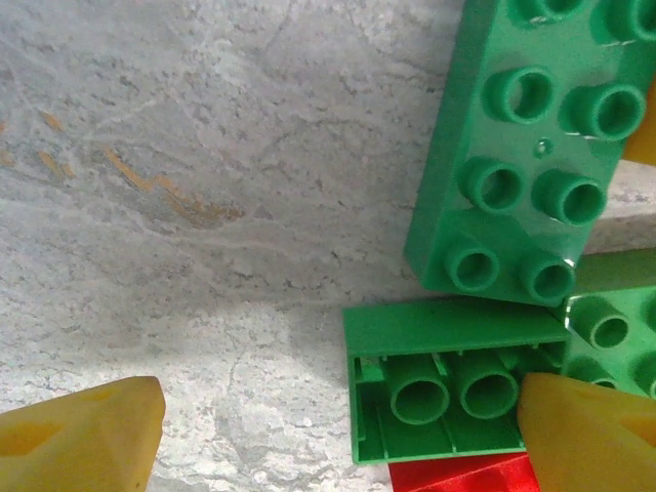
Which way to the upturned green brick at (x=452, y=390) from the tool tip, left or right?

right

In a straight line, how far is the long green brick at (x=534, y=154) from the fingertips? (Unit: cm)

6.6

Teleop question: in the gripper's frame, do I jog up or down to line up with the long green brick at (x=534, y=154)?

up

